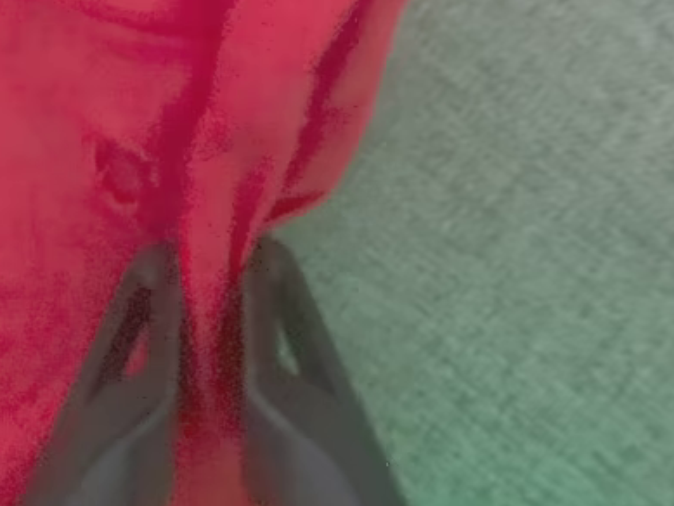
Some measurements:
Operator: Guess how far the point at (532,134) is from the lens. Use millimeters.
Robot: roughly 111 mm
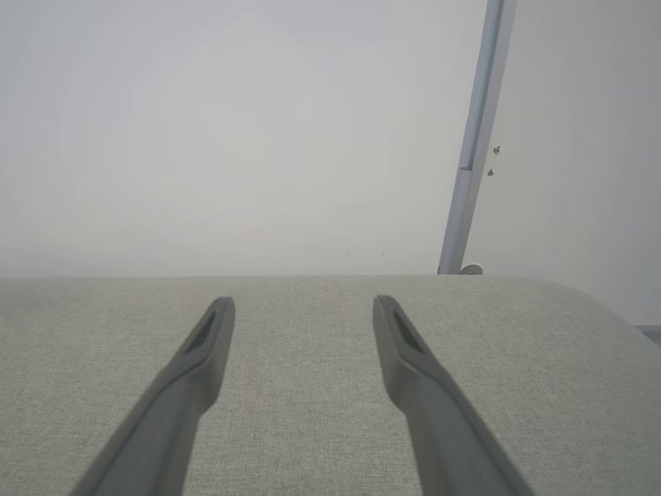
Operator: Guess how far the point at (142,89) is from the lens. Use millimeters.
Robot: roughly 468 mm
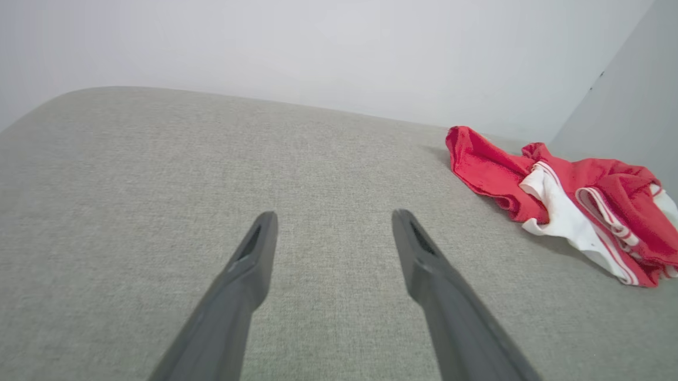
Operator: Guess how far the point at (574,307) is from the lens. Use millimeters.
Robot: roughly 243 mm
